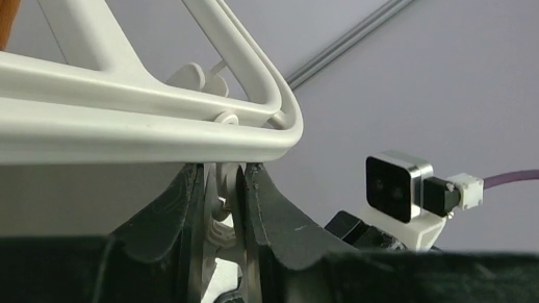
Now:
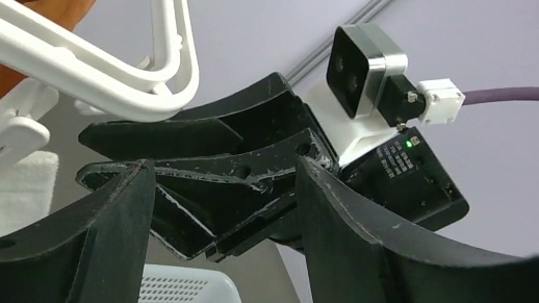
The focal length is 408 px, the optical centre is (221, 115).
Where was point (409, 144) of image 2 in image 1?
hidden
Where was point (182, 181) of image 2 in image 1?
moved
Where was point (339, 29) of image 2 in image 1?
moved
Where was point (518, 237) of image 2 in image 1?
hidden
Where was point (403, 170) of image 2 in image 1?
out of view
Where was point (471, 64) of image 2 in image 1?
[448, 105]
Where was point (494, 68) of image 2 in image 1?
[471, 112]
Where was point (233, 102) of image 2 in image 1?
moved
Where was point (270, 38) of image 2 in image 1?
hidden
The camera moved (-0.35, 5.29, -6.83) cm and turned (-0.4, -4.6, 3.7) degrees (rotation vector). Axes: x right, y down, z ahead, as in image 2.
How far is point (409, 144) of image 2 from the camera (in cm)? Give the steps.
In image 1: hidden, so can't triangulate
Depth by eye ≈ 24.7 cm
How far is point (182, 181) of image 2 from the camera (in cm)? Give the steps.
In image 1: it moved, so can't triangulate
Depth by eye ≈ 20.9 cm
